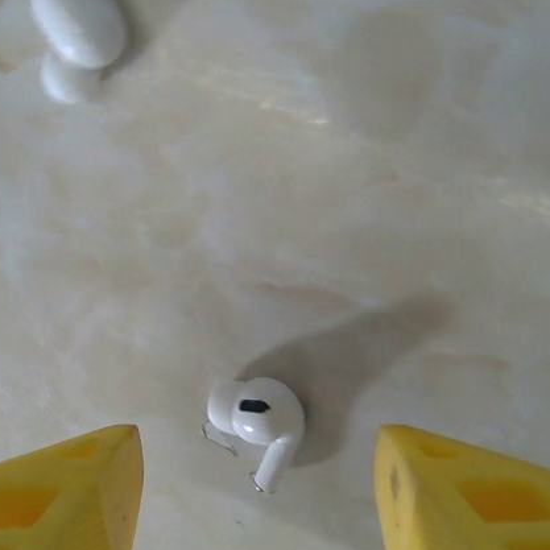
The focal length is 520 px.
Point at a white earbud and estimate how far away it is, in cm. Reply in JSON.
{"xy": [257, 418], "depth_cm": 12.4}
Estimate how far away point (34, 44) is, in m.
0.120
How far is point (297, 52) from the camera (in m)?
0.107
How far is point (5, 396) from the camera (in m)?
0.151
